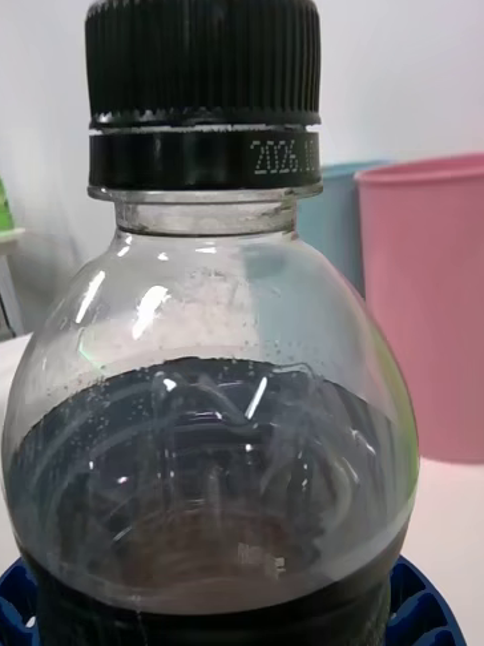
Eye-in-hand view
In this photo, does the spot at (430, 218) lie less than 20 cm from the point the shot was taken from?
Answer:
Nope.
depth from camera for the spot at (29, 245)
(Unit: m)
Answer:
Looks like 2.078 m.
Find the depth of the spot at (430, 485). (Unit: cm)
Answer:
The depth is 39.6 cm.
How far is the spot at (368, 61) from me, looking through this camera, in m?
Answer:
0.584 m.
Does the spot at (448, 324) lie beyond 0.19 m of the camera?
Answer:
Yep.
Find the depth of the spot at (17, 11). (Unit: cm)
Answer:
The spot at (17, 11) sits about 139.9 cm away.
